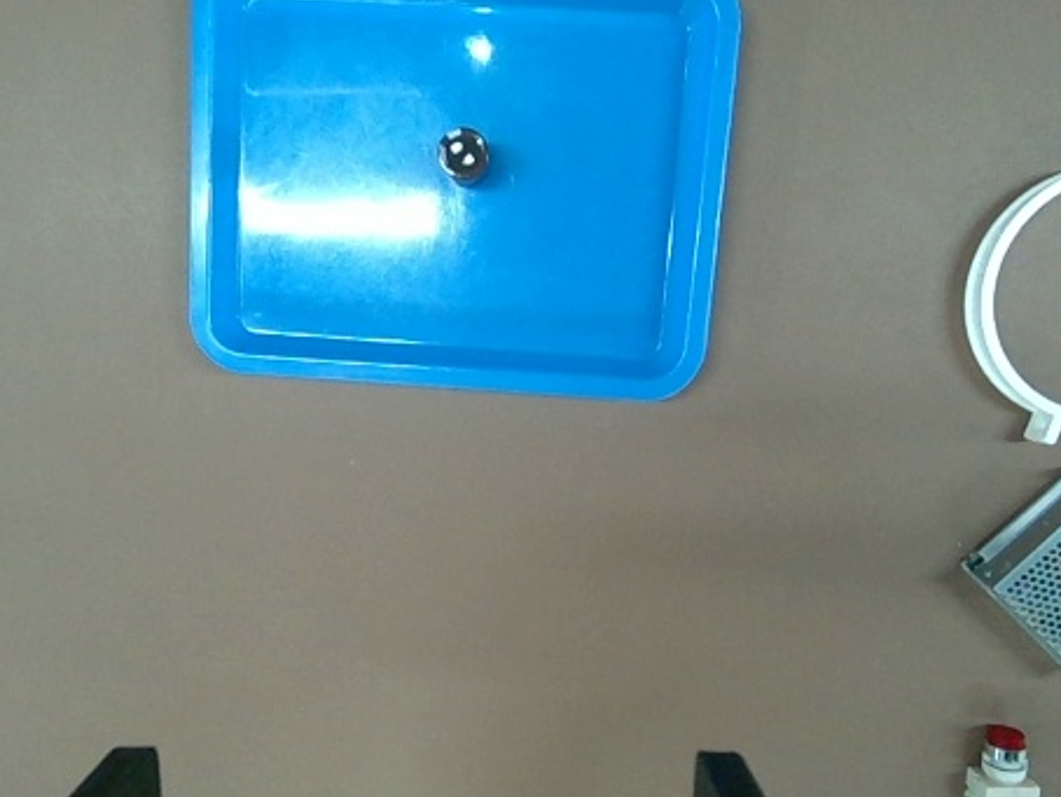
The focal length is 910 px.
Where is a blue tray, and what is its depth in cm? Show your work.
Location: (349, 251)
Opposite edges: (193, 150), (722, 183)
Size in pixels = √((722 − 193)² + (183 − 150)²) = 530 px
Actual size ≈ 33.1 cm
Distance = focal length × actual size / size in pixels = 910 × 33.1 / 530 = 56.8 cm
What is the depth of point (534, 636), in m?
0.646
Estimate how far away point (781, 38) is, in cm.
56.5
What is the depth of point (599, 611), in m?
0.640
